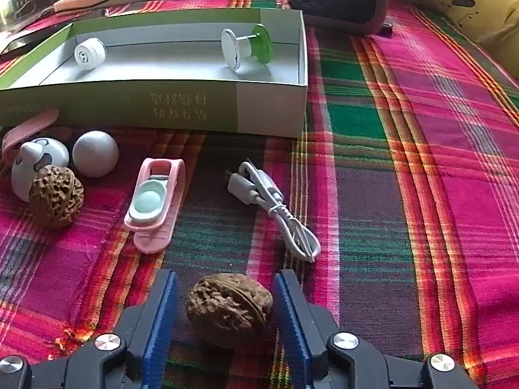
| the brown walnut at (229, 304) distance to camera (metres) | 0.102 |
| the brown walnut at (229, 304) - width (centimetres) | 2.9 |
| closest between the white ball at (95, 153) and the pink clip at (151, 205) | pink clip |
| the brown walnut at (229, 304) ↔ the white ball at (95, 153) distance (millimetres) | 111 |
